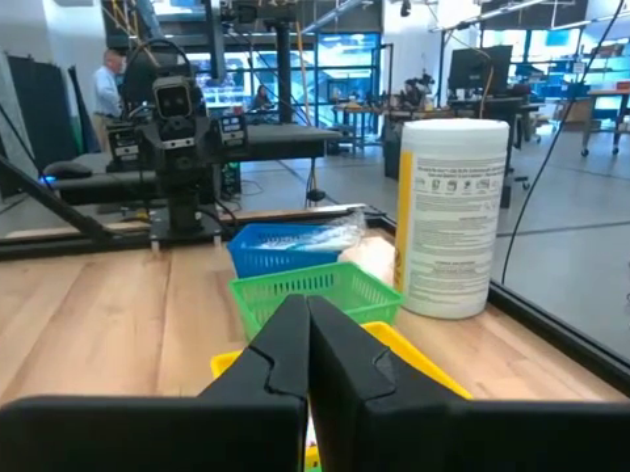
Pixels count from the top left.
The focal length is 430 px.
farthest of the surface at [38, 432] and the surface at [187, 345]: The surface at [187, 345].
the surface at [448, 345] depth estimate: 44.4 cm.
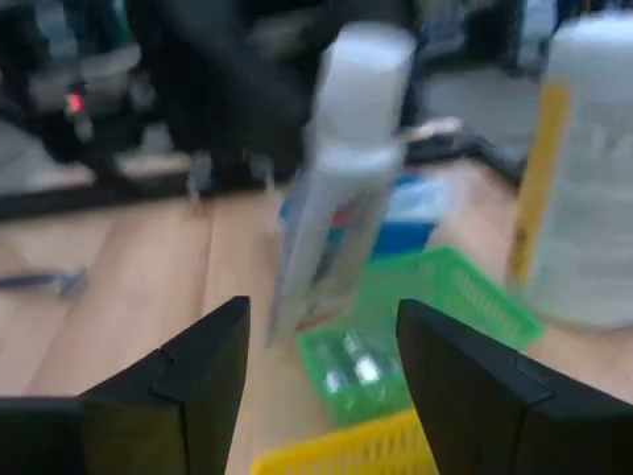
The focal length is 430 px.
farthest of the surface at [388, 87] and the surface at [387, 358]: The surface at [387, 358].
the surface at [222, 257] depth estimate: 46.6 cm.
